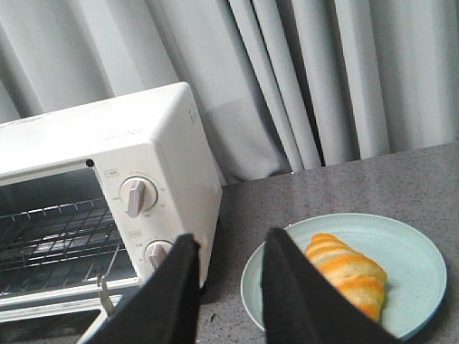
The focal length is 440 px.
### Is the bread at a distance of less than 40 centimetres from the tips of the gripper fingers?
yep

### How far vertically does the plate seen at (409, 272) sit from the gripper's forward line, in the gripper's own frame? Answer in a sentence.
Measured in the wrist cam image, the plate's vertical distance from the end effector's aim line is 21.0 centimetres down.

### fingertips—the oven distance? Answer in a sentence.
The distance from the fingertips to the oven is 32.6 centimetres.

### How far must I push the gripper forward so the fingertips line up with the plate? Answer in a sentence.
Projected onto the approach axis, the distance from the fingertips to the plate comes to 27.7 centimetres.

